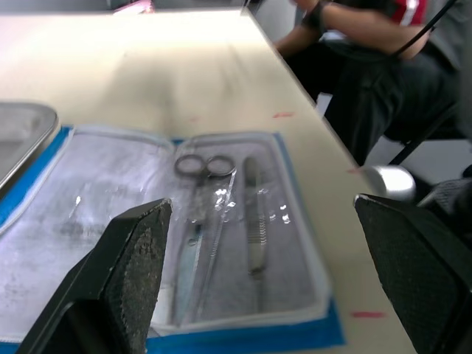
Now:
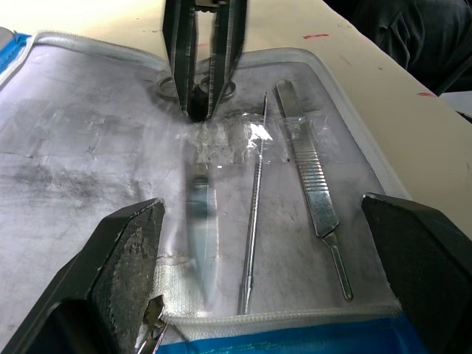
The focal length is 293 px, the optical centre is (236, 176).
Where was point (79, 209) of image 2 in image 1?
hidden
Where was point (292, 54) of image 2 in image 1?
[259, 134]
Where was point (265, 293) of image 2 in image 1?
[212, 308]
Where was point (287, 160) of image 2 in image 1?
[241, 220]
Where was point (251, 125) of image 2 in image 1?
[219, 192]
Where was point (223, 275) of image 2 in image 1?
[188, 296]
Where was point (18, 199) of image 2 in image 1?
[62, 244]
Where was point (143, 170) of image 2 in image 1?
hidden
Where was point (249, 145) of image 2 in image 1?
[216, 207]
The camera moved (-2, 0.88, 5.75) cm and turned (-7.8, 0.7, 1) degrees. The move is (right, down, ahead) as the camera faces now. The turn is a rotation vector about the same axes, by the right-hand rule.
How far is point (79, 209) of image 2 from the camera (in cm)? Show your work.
Match in image 1: hidden, so can't triangulate
Depth ≈ 9.7 cm
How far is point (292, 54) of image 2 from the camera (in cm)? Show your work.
Match in image 1: (259, 134)
Lens distortion: small
Without the rotation = (259, 134) rotated by (7.8, -0.7, -1) degrees = (255, 92)
Parallax in y = 92 − 54 = 38 px
Pixels from centre = 92 − 176 = -84 px
Depth = (focal length × move down − pixels from centre × move ahead) / parallax = (293 × 0.88 − (-84) × 5.75) / 38 = (257.84 − (-483)) / 38 = 740.84 / 38 = 19.5 cm
